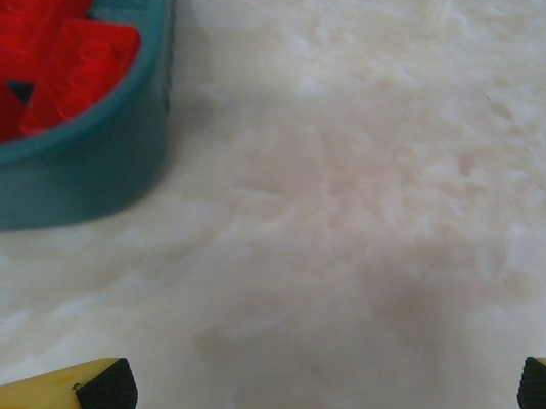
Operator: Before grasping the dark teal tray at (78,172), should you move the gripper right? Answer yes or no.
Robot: no
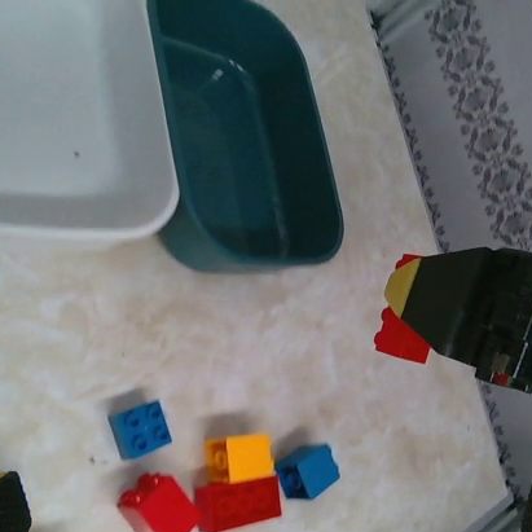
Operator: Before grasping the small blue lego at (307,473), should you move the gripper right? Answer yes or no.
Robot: yes
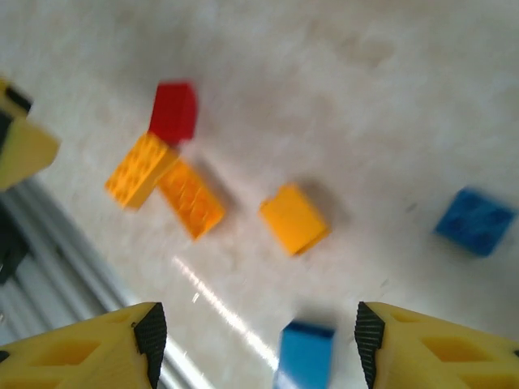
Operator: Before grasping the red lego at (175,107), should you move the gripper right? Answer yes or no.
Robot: no
